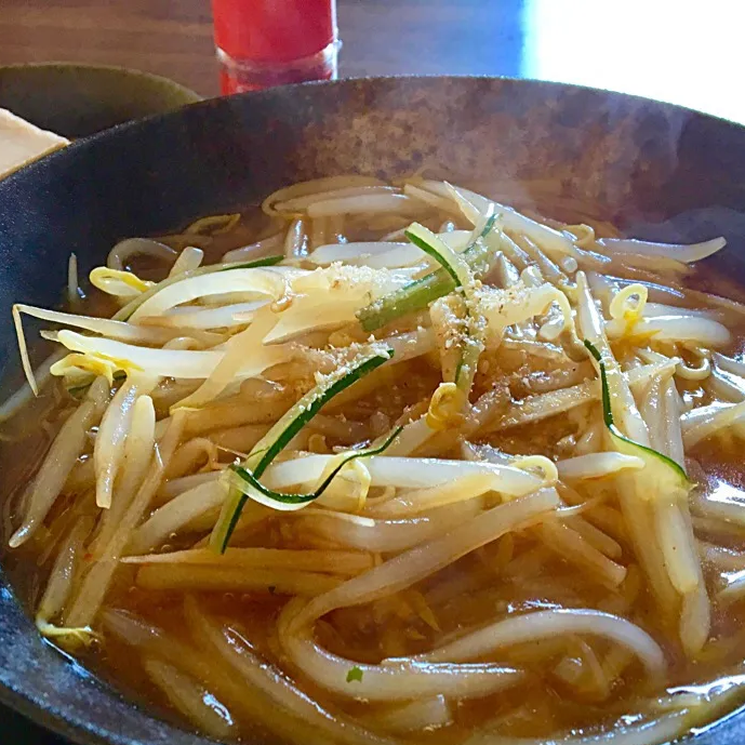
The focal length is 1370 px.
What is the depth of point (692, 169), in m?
0.325
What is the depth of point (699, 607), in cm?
23.6
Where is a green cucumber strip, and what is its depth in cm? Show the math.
Location: (287, 436)
Edges: (209, 546), (386, 349)
Apparent size = √((386 - 209)² + (546 - 349)²) = 265 px
Real size ≈ 4.6 cm
Depth = focal length × real size / apparent size = 1370 × 4.6 / 265 = 23.8 cm
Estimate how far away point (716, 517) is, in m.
0.253
